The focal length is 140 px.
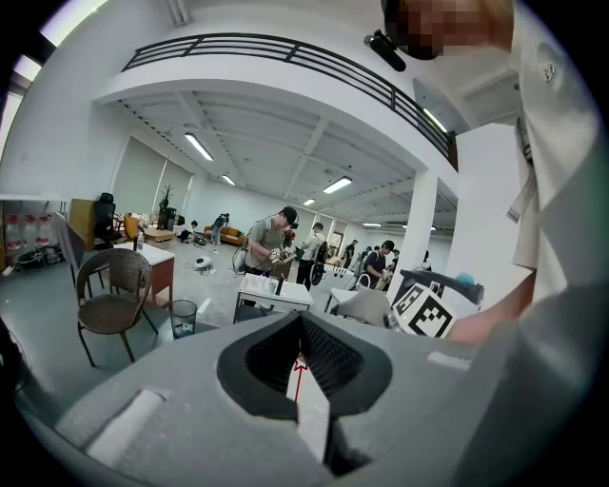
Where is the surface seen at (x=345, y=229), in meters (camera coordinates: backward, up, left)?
(-4.737, 0.385, -1.502)

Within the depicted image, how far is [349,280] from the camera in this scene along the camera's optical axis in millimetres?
4206

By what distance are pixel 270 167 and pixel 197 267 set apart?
310.4cm

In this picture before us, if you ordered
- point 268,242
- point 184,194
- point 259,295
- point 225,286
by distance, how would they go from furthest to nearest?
1. point 184,194
2. point 225,286
3. point 268,242
4. point 259,295

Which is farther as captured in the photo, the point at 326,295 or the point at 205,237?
the point at 205,237

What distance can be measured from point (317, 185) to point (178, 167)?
468.6 cm

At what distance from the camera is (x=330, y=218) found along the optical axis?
4.844m

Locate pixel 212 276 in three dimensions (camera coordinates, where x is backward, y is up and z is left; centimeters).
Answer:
(-274.9, -75.9, 190.4)

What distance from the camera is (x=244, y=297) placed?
1180 millimetres

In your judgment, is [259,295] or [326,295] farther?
[326,295]

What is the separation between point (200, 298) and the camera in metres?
1.908

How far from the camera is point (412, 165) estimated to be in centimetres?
153.6

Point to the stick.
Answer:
[297, 376]

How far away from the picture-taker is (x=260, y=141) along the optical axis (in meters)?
2.300

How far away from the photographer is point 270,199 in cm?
501.7

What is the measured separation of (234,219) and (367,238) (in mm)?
4757

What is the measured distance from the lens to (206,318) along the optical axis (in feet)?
5.163

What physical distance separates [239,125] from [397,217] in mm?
4759
